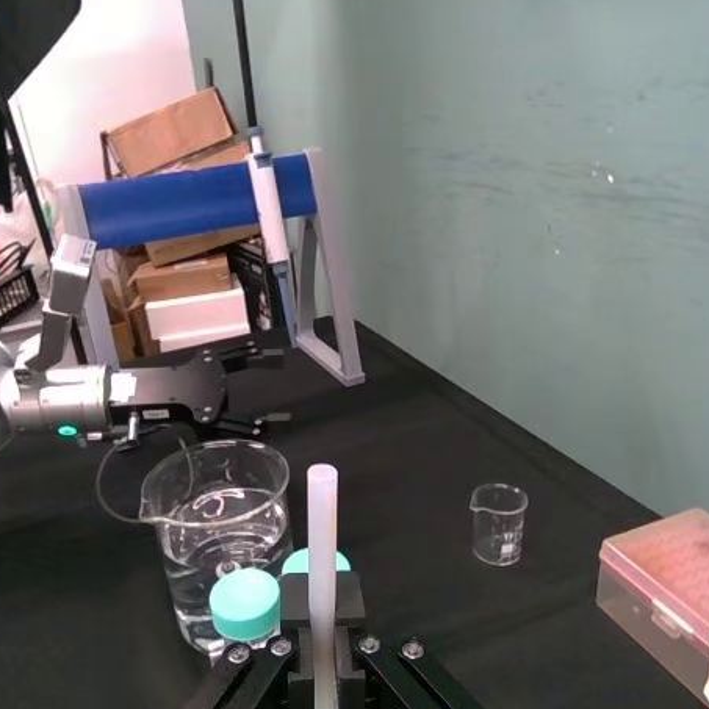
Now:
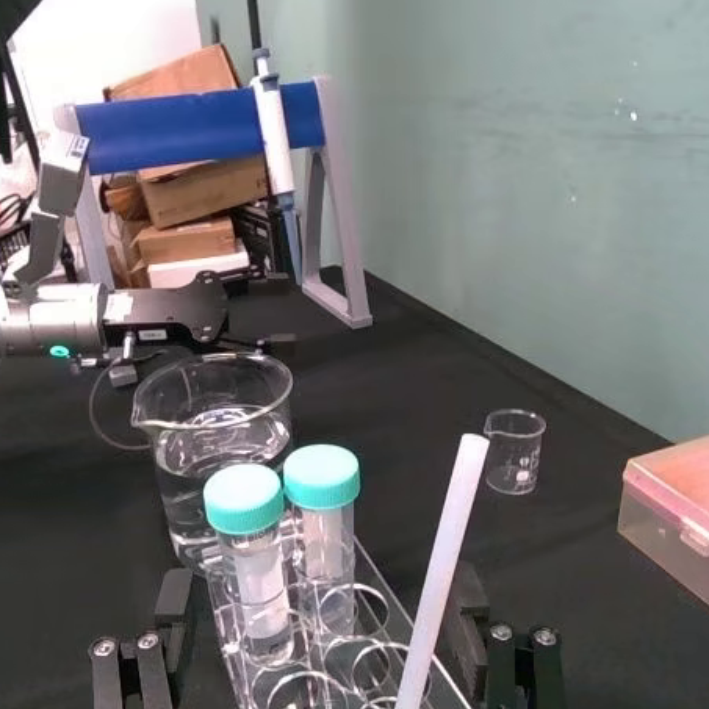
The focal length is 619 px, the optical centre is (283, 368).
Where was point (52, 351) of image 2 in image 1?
[60, 431]
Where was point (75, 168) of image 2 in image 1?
[84, 273]
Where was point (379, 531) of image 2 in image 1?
[374, 605]
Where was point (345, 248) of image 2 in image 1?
[337, 311]
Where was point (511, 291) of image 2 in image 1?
[499, 336]
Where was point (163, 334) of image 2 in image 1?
[166, 413]
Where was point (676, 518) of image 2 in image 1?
[648, 599]
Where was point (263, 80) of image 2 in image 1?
[257, 157]
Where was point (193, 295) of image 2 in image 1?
[193, 373]
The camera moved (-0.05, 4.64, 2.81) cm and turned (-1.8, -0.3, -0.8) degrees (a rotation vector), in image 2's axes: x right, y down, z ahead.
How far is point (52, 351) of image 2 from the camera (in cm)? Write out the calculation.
In image 1: (60, 431)
Lens distortion: small
Corrected for the turn = (60, 431) rotated by (1.8, 0.3, 0.8) degrees = (64, 408)
Shift in y = 408 - 351 = 57 px
Pixels from centre = 408 - 368 = 40 px
Depth = (focal length × move down - pixels from centre × move ahead) / shift = (619 × 4.64 - 40 × 2.81) / 57 = (2872.16 - 112.4) / 57 = 2759.76 / 57 = 48.4 cm
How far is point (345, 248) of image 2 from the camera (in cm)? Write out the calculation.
In image 1: (337, 311)
Lens distortion: small
Corrected for the turn = (337, 311) rotated by (1.8, 0.3, 0.8) degrees = (341, 292)
Shift in y = 292 - 248 = 44 px
Pixels from centre = 292 - 368 = -76 px
Depth = (focal length × move down - pixels from centre × move ahead) / shift = (619 × 4.64 - (-76) × 2.81) / 44 = (2872.16 - (-213.56)) / 44 = 3085.72 / 44 = 70.1 cm
